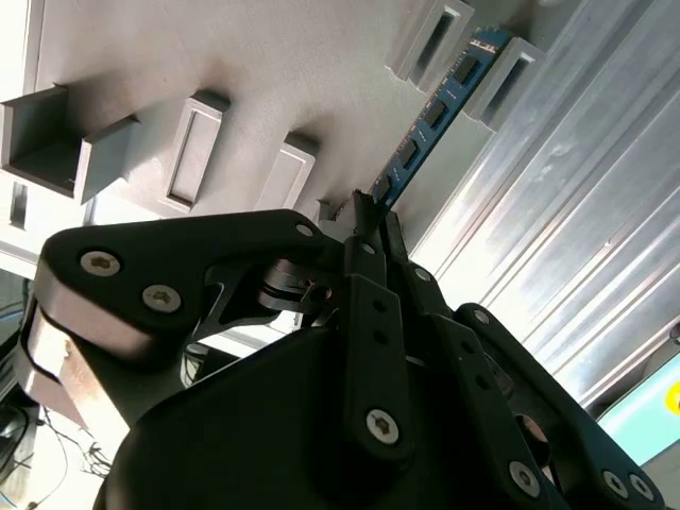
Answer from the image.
the ram @ column 430, row 118 depth (from camera) = 0.144m.
Euclidean the spot at pixel column 312, row 130–the ram @ column 430, row 118 = 0.078m.
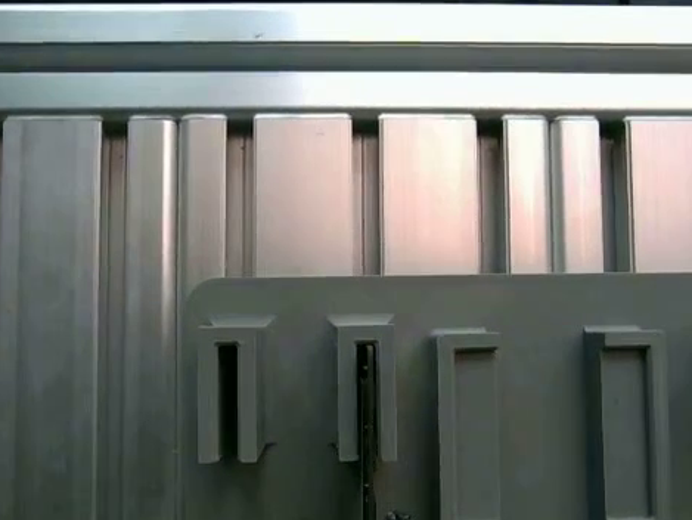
the spot at pixel column 217, row 18 depth (from camera) = 0.188m.
Euclidean the spot at pixel column 312, row 389–the ram @ column 368, row 429 = 0.025m.
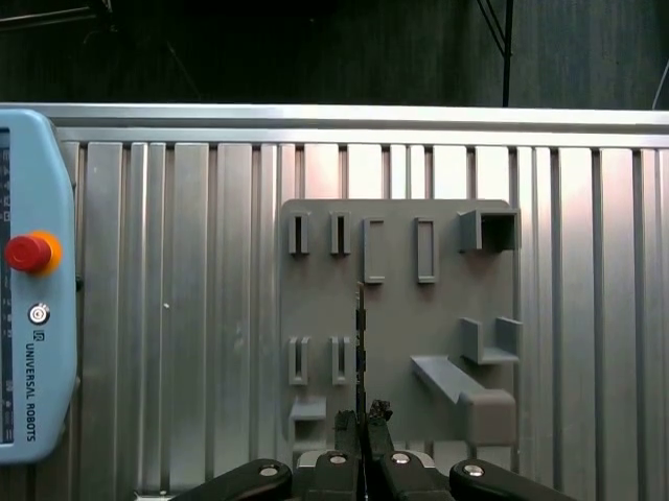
the spot at pixel column 358, row 79 depth (from camera) = 1.233m.
Euclidean the spot at pixel column 648, row 305–the spot at pixel column 358, row 79 = 1.050m.
